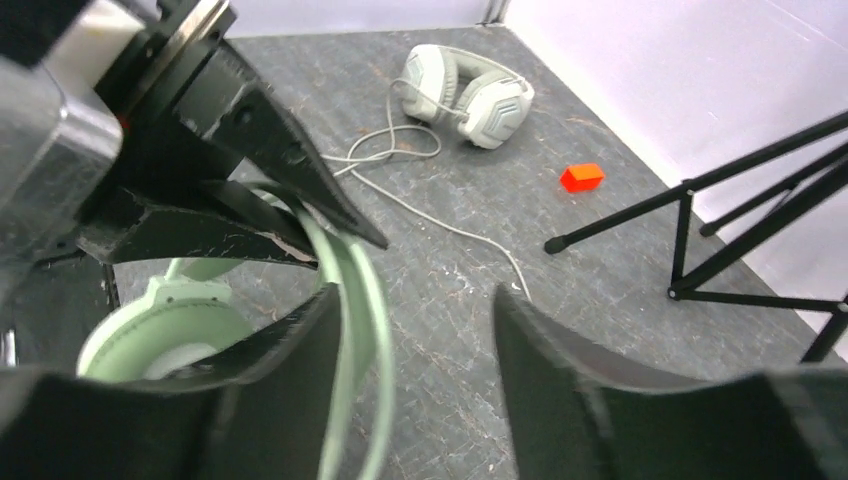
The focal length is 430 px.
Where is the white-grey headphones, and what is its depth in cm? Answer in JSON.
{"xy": [496, 99], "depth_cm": 51.1}
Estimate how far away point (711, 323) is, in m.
0.50
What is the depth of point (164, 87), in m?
0.12
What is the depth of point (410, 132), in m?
0.58
